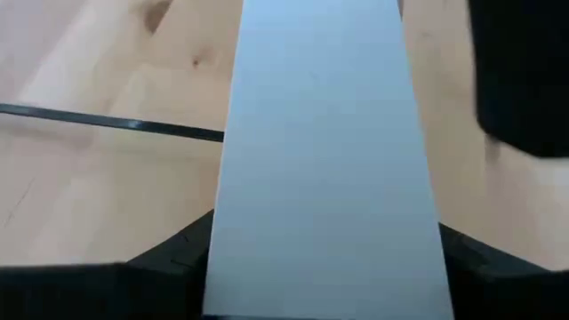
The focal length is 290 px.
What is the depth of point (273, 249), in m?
0.068
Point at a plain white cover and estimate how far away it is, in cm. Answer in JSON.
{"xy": [326, 252], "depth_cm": 6.8}
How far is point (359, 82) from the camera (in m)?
0.090
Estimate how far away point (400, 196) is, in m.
0.074
